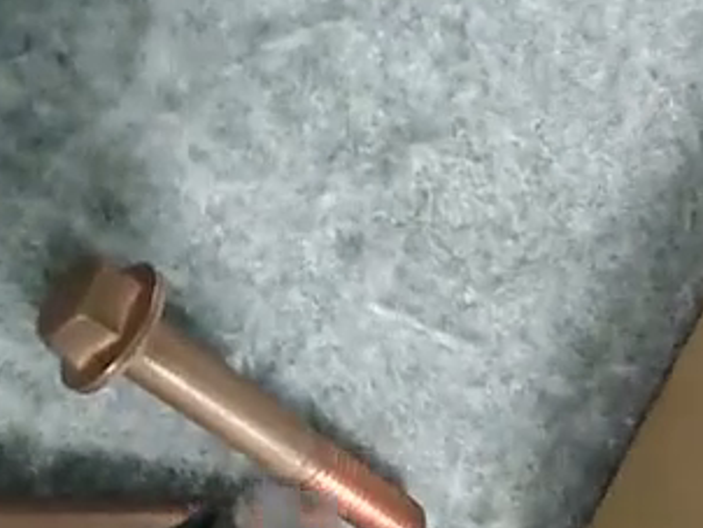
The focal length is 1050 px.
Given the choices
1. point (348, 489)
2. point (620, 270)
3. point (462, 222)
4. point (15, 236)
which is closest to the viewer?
point (15, 236)

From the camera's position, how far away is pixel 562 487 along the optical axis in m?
0.200

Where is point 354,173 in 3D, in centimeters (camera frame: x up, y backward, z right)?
(1.5, -17.5, 0.1)

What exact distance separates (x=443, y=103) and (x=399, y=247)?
0.026 metres

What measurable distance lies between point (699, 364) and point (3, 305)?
0.135 metres

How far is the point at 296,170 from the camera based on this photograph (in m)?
0.169

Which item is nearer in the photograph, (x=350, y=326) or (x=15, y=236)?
(x=15, y=236)

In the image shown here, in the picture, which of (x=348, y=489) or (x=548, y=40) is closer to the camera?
(x=348, y=489)

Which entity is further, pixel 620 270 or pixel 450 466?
pixel 620 270

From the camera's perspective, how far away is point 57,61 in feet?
0.488

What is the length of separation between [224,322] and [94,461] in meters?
0.029

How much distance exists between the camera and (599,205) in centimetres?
20.5

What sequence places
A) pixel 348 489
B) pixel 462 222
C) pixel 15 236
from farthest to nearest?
pixel 462 222, pixel 348 489, pixel 15 236

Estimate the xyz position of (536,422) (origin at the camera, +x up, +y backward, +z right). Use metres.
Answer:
(-0.030, -0.197, 0.035)

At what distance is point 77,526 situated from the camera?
0.145 meters

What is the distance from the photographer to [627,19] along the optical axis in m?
0.207

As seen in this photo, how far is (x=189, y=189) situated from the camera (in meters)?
0.159

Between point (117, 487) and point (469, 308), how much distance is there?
0.071 metres

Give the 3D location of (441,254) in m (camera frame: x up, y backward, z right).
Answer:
(0.002, -0.185, 0.016)

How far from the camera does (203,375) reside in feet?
0.495

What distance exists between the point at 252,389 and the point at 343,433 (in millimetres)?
22

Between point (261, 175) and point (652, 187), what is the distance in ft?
0.283

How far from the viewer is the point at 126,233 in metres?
0.154
